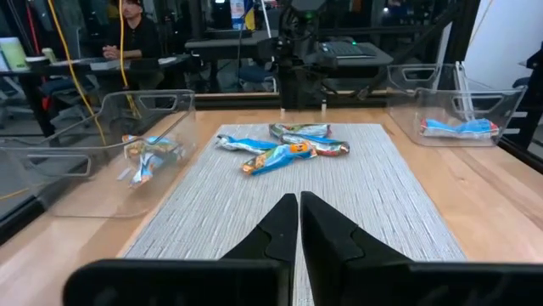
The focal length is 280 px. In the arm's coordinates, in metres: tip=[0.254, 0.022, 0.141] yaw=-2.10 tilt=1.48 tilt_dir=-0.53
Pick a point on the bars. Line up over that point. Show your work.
Bars: pixel (281, 149)
Going straight down, the gripper lands: below the image
Offset right in the image ≈ -0.001 m
Offset up in the image ≈ 0.325 m
Image right, in the arm's axes = (cos(yaw), sin(yaw)) = (cos(-2.10), sin(-2.10)) = (-0.505, -0.863)
Image up, in the arm's axes = (-sin(yaw), cos(yaw)) = (0.863, -0.505)
Move = offset right × image right + offset up × image up = -0.001 × (-0.505, -0.863) + 0.325 × (0.863, -0.505) = (0.281, -0.163) m
Goal = tip + move = (0.254, 0.022) + (0.281, -0.163) = (0.535, -0.141) m
Length of the move = √(0.281² + (-0.163)²) = 0.325 m
Already lined up (within 0.02 m)? 0.325 ≥ 0.02, so no
